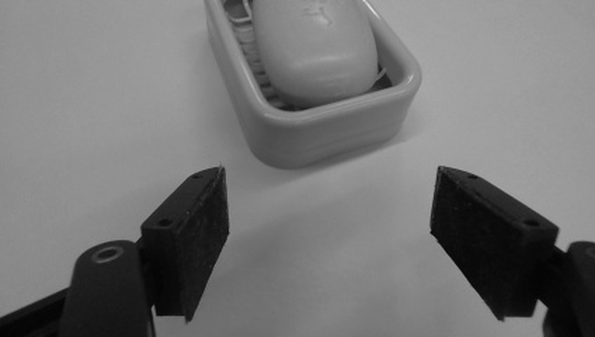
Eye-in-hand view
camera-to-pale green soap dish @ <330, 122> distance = 0.128m
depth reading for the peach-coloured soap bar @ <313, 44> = 0.130m
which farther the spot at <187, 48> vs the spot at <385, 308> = The spot at <187, 48>
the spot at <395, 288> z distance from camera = 0.122m
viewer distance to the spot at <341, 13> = 0.136m
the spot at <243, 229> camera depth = 0.131m
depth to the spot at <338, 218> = 0.136m
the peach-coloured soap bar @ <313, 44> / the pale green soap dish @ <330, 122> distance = 0.035m
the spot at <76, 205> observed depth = 0.132m
